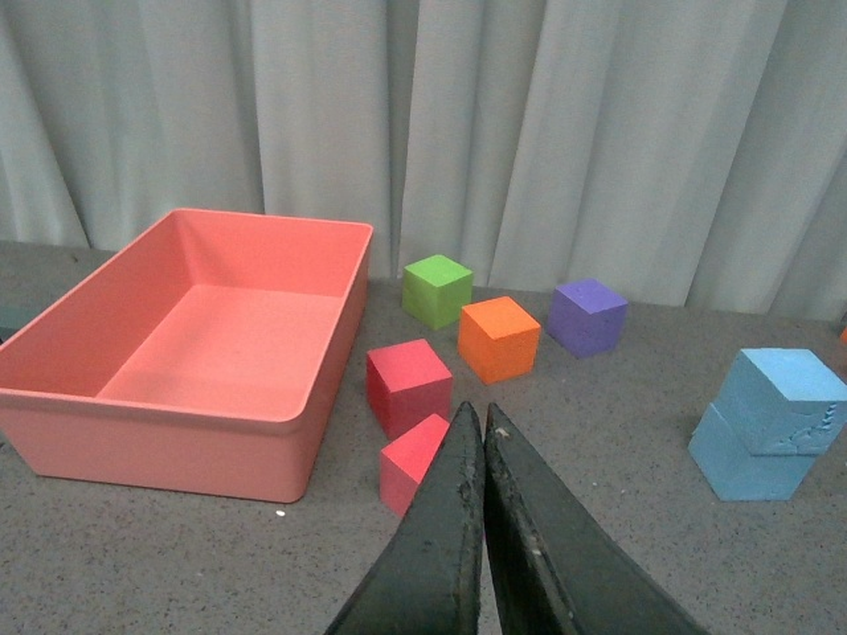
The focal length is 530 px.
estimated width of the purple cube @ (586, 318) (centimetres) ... 8.8
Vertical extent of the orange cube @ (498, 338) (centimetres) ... 6.2
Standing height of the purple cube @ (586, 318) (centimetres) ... 6.2
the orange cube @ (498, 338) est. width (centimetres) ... 9.1
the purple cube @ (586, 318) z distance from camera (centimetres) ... 57.7
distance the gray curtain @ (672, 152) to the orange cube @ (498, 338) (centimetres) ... 31.3
